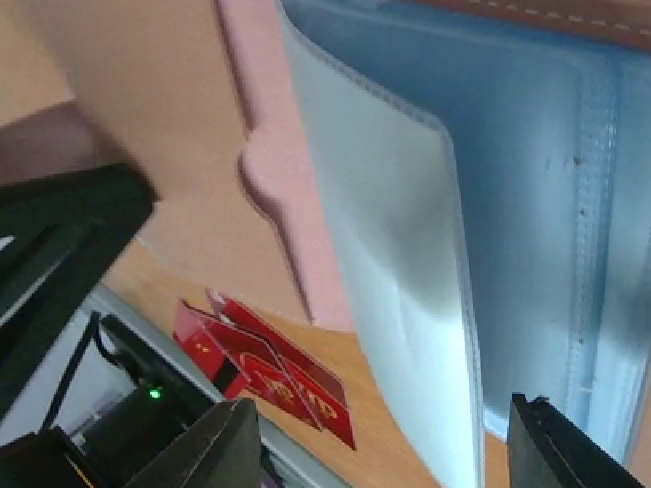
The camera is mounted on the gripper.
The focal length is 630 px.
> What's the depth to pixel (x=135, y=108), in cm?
15.3 centimetres
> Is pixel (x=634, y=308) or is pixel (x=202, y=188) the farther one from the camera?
pixel (x=202, y=188)
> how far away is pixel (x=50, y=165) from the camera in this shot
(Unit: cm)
17.9 centimetres
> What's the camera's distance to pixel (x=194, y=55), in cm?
13.0 centimetres
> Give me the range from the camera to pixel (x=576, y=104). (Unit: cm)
7.6 centimetres
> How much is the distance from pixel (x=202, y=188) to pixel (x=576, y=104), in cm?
10.6 centimetres
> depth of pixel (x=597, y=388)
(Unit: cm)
10.6 centimetres
